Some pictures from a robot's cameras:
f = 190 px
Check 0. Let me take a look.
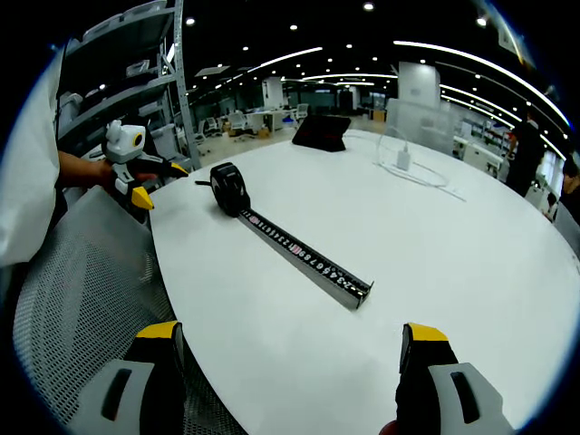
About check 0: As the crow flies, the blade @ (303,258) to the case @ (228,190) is 173 millimetres.
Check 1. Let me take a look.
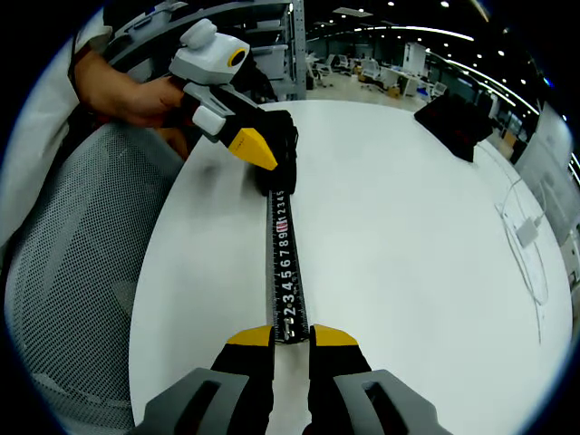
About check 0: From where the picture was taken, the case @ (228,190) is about 300 millimetres away.
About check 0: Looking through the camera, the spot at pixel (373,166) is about 467 millimetres away.
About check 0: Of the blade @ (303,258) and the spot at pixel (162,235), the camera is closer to the blade @ (303,258).
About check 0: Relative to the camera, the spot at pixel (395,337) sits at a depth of 141 millimetres.
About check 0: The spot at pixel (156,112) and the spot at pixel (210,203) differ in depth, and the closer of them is the spot at pixel (210,203).
